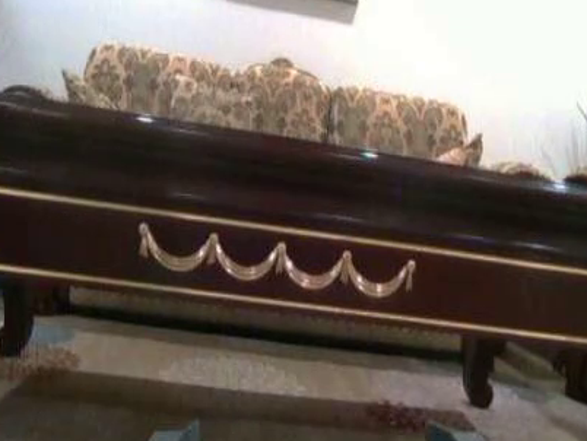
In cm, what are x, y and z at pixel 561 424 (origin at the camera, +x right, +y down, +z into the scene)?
(86.4, 49.2, 148.2)

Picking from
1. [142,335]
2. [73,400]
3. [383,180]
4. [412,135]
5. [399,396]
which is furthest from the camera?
[412,135]

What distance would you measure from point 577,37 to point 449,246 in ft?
8.985

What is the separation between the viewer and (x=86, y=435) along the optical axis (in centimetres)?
101.2

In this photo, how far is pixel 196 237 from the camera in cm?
76.5

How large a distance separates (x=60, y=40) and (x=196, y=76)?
86.4 cm

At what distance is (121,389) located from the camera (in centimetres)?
127.1

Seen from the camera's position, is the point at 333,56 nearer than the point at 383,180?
No

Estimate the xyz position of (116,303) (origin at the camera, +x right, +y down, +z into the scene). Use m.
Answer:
(-0.701, 0.245, 1.845)

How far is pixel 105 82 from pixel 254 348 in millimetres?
1340

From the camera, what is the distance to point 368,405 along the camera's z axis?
1404 millimetres

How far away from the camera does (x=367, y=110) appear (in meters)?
2.560

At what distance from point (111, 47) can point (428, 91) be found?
1.787 m

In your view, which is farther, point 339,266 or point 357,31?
point 357,31

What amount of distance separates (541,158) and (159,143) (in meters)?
2.801

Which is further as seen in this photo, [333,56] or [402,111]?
[333,56]

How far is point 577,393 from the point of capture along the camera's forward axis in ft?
5.661

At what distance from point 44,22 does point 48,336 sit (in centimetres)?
165.2

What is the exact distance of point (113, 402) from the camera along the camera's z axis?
3.891ft

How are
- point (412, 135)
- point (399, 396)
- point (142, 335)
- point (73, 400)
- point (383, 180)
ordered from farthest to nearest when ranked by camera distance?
point (412, 135) → point (142, 335) → point (399, 396) → point (73, 400) → point (383, 180)

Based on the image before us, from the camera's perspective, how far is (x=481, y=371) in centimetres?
155.1

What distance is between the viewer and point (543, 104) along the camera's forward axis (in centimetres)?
294.5

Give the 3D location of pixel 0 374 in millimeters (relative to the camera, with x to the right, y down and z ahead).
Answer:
(-801, 316, 1255)
